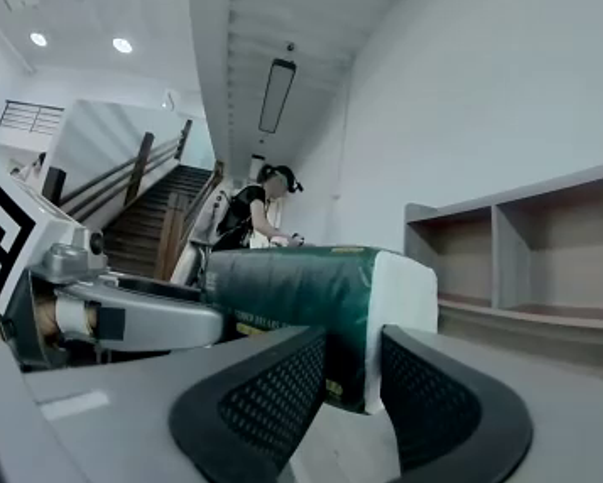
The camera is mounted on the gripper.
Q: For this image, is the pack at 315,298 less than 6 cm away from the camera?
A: no
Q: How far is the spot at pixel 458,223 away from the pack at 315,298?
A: approximately 66.8 cm
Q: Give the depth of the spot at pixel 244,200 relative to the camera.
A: approximately 173.6 cm
